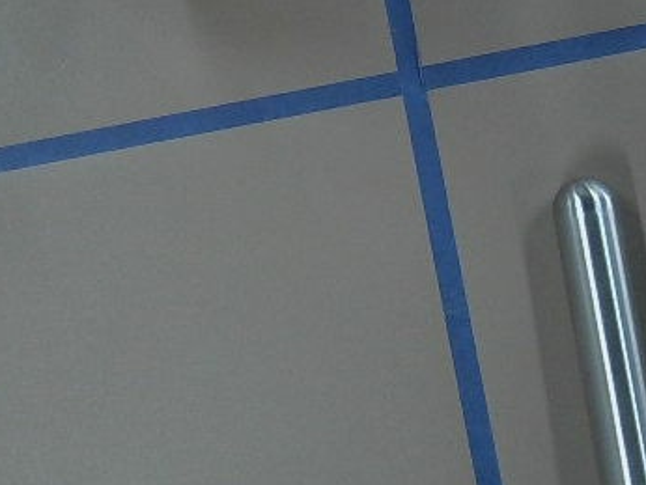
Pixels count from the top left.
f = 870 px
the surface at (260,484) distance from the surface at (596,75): 20.9 centimeters
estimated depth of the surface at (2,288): 35.6 centimeters
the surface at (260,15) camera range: 34.2 centimeters
